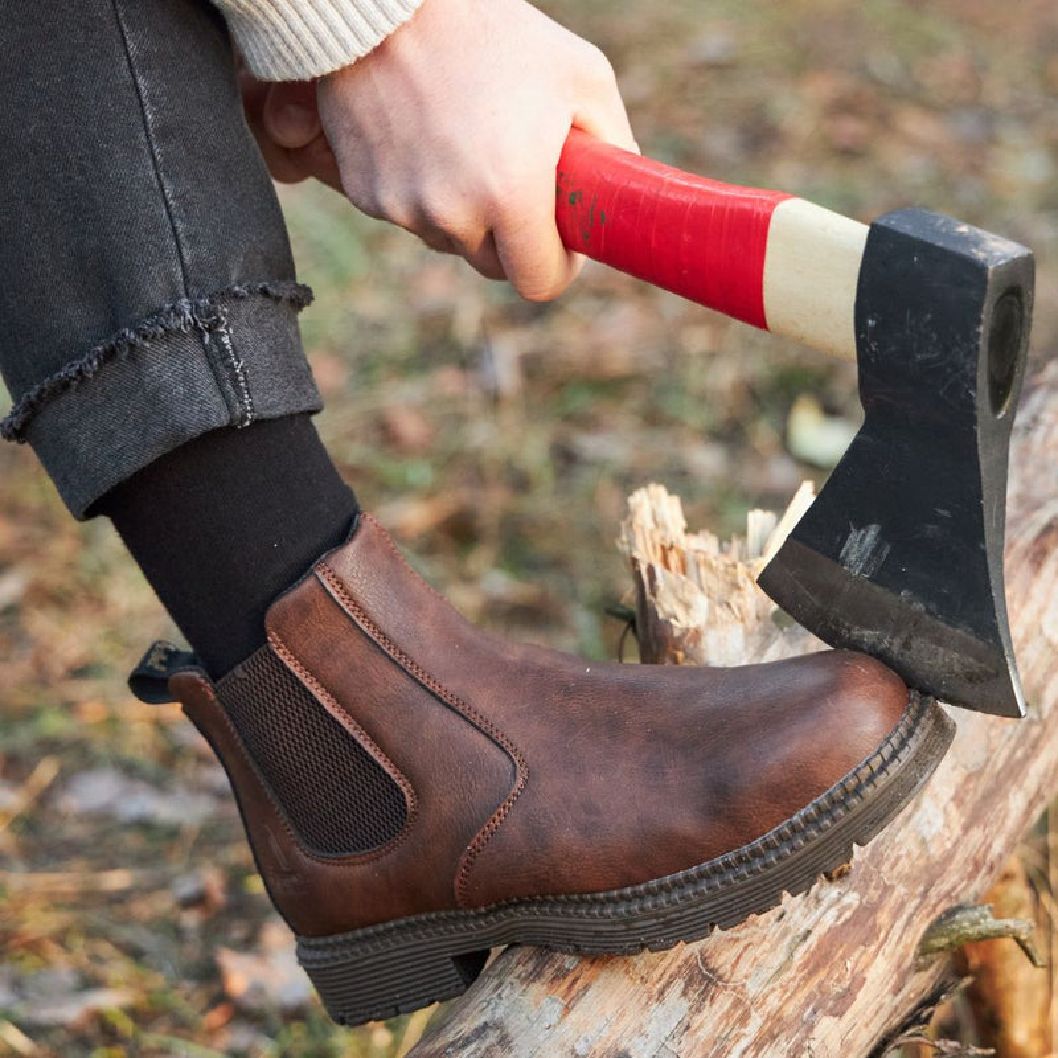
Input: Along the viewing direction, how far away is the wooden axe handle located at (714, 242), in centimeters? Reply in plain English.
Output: Estimated at 78.4 centimeters.
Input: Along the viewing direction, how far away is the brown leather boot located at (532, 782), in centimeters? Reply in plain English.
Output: Estimated at 83.0 centimeters.
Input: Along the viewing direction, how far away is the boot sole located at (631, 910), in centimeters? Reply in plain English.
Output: Estimated at 80.6 centimeters.
